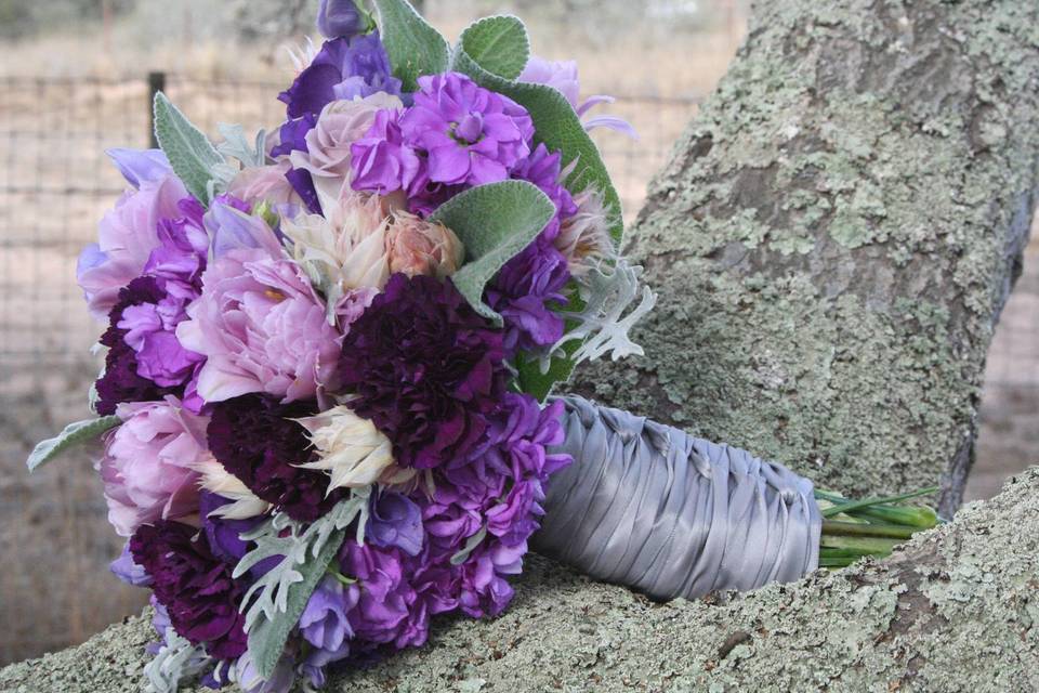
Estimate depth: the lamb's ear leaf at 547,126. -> 75 centimeters
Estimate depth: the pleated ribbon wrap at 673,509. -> 77 centimeters
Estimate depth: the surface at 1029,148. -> 99 centimeters
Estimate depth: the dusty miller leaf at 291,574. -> 70 centimeters
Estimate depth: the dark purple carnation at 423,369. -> 69 centimeters
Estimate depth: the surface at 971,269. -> 94 centimeters
